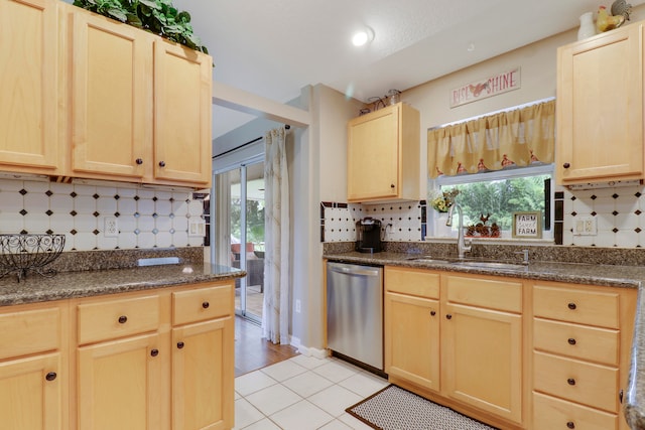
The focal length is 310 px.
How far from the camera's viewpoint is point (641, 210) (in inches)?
74.1

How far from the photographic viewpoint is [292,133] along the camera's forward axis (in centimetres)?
316

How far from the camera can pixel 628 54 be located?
170cm

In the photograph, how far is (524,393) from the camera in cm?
170

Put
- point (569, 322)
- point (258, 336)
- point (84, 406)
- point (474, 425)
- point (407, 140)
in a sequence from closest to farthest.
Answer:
point (84, 406)
point (569, 322)
point (474, 425)
point (407, 140)
point (258, 336)

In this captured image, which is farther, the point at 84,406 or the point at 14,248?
the point at 14,248

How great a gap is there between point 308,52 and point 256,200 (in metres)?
2.14

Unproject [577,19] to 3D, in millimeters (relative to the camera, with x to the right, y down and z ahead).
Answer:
(1642, -1257, 1991)

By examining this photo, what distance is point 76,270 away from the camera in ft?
5.70

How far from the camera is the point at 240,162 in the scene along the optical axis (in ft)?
13.4

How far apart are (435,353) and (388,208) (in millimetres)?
1443

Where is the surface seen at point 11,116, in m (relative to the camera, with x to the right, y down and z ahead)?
(-1.39, -0.44, 1.38)

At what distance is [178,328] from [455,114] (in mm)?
2617

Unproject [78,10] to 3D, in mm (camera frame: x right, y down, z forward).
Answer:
(-1205, -1009, 1527)

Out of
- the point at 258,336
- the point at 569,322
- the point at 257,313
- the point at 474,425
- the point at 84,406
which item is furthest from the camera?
the point at 257,313

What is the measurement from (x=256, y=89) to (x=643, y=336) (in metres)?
3.01

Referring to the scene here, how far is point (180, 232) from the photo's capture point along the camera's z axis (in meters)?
2.14

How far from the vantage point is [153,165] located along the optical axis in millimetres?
1739

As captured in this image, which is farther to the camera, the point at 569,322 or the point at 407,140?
the point at 407,140

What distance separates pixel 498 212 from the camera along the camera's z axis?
8.24 ft

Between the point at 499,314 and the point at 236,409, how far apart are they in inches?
68.6

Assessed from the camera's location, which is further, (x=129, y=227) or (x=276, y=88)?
(x=276, y=88)

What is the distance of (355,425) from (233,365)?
824 mm
